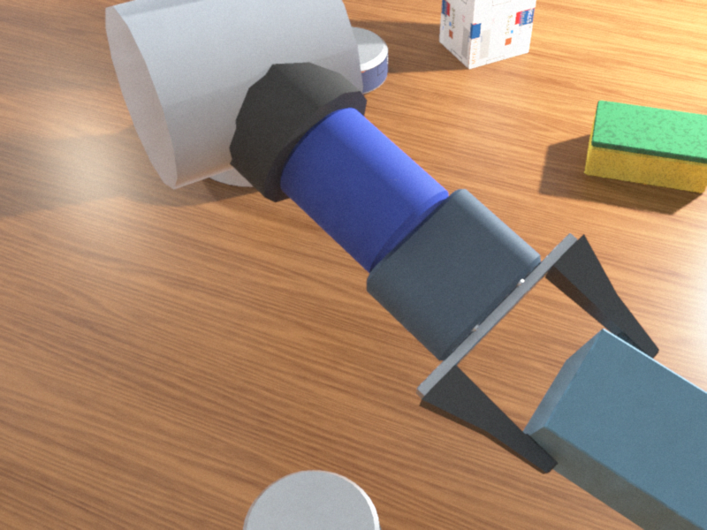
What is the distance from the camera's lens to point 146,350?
0.609 metres

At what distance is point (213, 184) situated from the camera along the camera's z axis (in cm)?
74.2

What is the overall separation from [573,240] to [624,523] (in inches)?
7.25

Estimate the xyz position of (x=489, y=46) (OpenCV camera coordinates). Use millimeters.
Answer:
(139, -224, 858)

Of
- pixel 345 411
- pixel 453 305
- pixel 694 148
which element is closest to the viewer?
pixel 453 305

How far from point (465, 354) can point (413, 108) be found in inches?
17.19

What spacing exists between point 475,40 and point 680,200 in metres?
0.265

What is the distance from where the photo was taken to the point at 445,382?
1.385ft

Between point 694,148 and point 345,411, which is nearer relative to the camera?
point 345,411

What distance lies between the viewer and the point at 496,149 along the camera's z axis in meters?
0.770

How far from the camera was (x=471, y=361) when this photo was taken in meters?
0.596

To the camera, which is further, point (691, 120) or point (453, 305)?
point (691, 120)

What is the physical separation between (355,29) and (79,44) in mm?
308

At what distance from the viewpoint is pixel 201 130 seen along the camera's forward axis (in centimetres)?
44.1

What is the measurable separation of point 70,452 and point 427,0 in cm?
66.3

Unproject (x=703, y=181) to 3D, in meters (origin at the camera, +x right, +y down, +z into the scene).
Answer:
(0.297, -0.071, 0.710)

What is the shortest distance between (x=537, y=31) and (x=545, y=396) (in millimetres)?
572

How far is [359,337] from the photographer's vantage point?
0.613 metres

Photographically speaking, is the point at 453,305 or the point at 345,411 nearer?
the point at 453,305

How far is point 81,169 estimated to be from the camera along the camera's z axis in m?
0.760

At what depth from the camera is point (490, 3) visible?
822 mm

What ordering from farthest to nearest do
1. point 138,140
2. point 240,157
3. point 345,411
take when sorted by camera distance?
point 138,140 > point 345,411 > point 240,157

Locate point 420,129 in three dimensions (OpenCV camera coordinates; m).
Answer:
(0.063, -0.129, 0.794)
